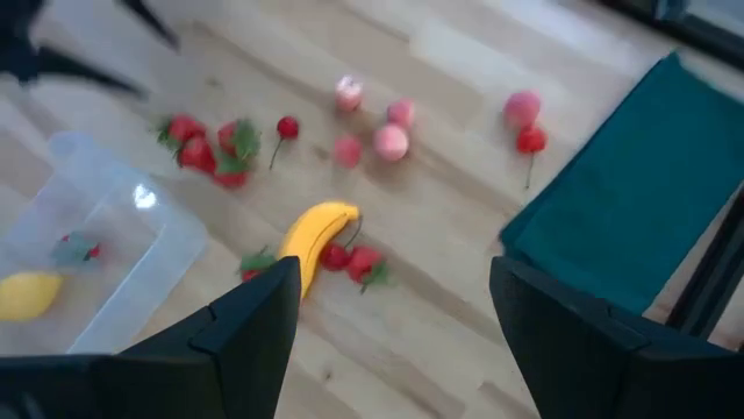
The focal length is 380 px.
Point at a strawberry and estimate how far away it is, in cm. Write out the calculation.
Position in the image: (194, 156)
Endpoints: (180, 148), (214, 158)
Span in the image = √((214 − 180)² + (158 − 148)²) = 35 px
Actual span ≈ 3.2 cm
Depth = focal length × actual span ÷ span in the image = 380 × 3.2 ÷ 35 = 34.7 cm
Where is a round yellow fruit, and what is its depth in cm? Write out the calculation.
Position in the image: (29, 289)
Endpoints: (31, 272), (31, 319)
Span in the image = 319 − 272 = 47 px
Actual span ≈ 4.3 cm
Depth = focal length × actual span ÷ span in the image = 380 × 4.3 ÷ 47 = 34.8 cm
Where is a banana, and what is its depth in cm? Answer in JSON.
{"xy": [319, 225], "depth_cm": 32.8}
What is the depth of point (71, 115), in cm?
41.0
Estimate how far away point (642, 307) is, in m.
0.307
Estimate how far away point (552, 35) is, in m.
0.372
